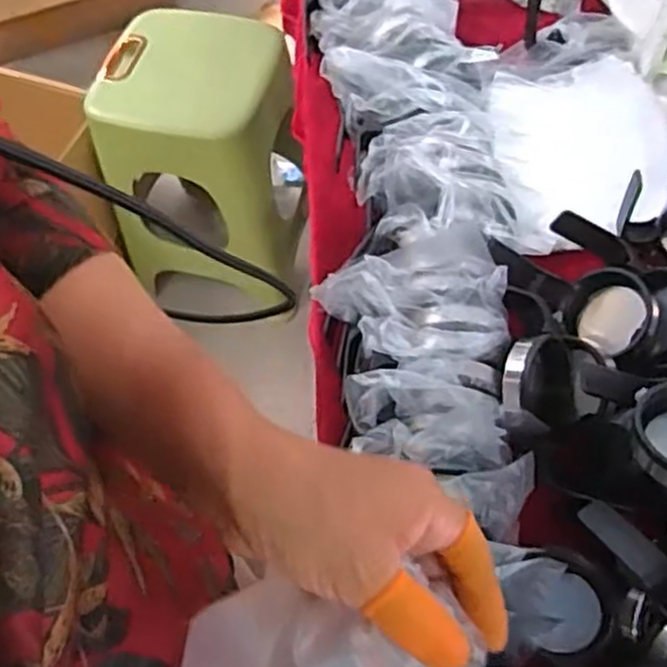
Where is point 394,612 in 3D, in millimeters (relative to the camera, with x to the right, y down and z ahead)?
(24, 108, 278)

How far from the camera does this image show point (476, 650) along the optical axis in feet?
0.941

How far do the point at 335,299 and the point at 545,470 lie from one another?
19.9cm

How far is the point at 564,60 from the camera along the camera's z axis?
2.359 ft

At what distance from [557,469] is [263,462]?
0.284 meters

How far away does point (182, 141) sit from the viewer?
118.4 cm

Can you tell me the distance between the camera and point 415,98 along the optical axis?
622mm

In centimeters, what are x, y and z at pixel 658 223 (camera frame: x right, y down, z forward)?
(26.9, -9.1, 60.3)

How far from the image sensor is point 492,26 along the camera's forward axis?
82.0 centimetres

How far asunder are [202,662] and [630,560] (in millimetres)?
269

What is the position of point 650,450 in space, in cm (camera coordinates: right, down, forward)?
(17.5, 6.5, 39.6)

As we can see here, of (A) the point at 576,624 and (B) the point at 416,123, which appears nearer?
(A) the point at 576,624

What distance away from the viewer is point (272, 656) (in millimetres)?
272

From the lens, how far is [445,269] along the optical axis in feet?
1.727

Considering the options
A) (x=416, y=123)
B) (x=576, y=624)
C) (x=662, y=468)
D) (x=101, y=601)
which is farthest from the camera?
(x=416, y=123)

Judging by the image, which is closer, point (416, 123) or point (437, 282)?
point (437, 282)

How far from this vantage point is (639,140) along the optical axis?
66.6cm

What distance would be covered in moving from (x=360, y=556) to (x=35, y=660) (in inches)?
4.78

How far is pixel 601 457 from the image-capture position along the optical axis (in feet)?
1.593

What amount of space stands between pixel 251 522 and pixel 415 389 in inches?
8.23

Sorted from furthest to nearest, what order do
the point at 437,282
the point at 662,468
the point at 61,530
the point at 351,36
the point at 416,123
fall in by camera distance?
the point at 351,36 → the point at 416,123 → the point at 437,282 → the point at 662,468 → the point at 61,530

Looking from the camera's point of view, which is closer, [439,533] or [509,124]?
[439,533]

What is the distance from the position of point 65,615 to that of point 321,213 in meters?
0.513
